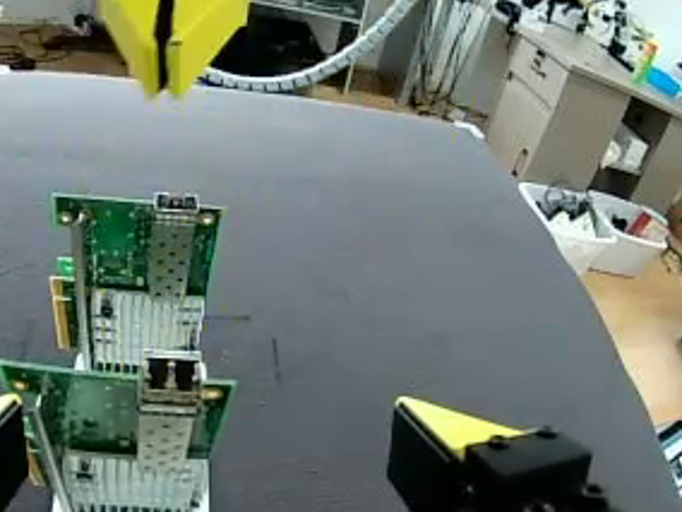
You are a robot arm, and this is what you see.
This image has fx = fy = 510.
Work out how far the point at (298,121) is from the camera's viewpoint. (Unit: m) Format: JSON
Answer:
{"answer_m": 0.583}
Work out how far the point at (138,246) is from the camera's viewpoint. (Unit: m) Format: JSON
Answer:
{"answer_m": 0.186}
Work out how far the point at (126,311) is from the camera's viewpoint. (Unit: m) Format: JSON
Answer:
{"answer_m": 0.203}
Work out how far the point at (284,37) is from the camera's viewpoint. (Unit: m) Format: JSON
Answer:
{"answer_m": 2.434}
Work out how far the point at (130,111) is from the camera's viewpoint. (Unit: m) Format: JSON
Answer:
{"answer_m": 0.505}
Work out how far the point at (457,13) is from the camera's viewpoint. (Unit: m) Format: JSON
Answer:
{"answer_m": 2.406}
